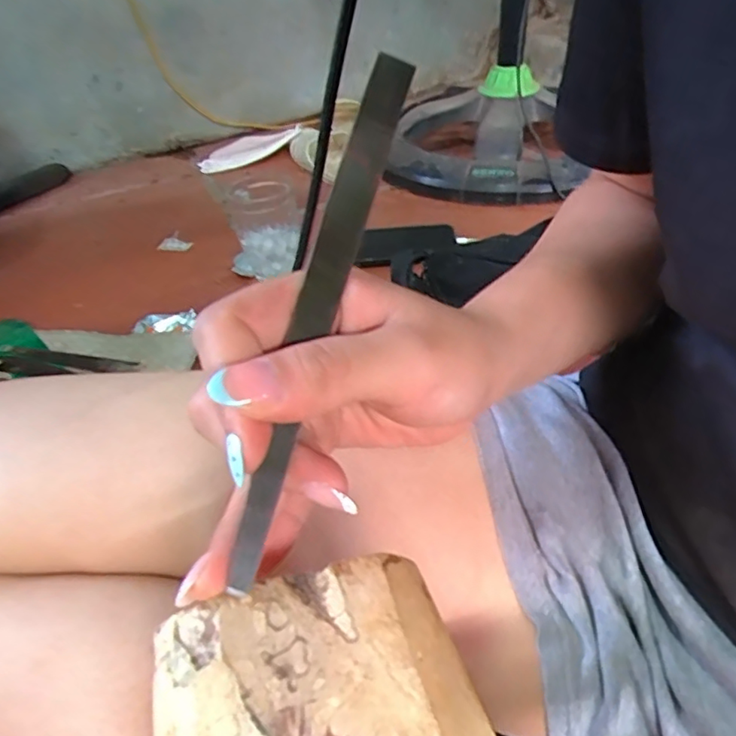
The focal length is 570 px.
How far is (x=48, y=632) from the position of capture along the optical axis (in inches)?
7.87

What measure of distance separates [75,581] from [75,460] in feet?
0.148

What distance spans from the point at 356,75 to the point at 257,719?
127.6 centimetres

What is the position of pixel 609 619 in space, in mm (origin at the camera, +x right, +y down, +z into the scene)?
(99, 103, 233)

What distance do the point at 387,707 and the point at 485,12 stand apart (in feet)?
4.970

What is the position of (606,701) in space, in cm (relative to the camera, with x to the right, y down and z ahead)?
(10.3, 14.3, 24.5)

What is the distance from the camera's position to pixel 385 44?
1.198 m

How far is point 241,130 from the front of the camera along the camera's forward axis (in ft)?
3.991

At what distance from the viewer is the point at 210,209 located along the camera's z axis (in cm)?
94.2

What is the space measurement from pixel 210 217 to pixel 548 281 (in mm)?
773

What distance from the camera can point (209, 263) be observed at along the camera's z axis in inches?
31.35

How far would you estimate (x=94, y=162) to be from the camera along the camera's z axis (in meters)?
1.136

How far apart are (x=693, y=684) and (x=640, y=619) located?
0.029 meters

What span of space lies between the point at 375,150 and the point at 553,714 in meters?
0.248

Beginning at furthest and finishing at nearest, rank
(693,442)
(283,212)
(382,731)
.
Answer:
(283,212)
(693,442)
(382,731)

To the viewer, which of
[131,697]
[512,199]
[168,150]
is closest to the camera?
[131,697]

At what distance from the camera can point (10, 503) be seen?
21.6 centimetres

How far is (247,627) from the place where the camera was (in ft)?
0.482

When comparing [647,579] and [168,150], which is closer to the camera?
[647,579]

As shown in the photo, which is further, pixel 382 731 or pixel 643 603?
pixel 643 603

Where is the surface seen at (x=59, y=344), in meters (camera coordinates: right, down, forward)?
(-0.341, -0.026, 0.631)

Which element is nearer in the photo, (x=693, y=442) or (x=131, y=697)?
(x=131, y=697)

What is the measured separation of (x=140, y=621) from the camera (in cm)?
20.5
